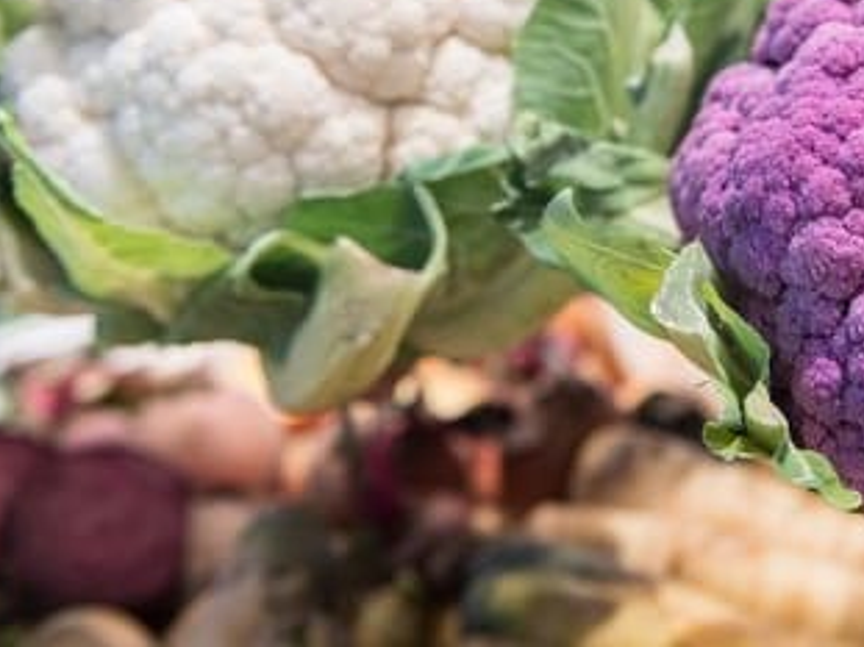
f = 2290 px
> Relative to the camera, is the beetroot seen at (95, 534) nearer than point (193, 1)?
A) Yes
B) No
B
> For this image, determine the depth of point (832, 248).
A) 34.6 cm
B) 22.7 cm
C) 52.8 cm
C
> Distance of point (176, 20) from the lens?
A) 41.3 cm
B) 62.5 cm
B
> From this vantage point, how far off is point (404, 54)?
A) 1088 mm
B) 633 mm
B
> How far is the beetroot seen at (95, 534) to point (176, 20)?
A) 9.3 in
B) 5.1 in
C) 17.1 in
A
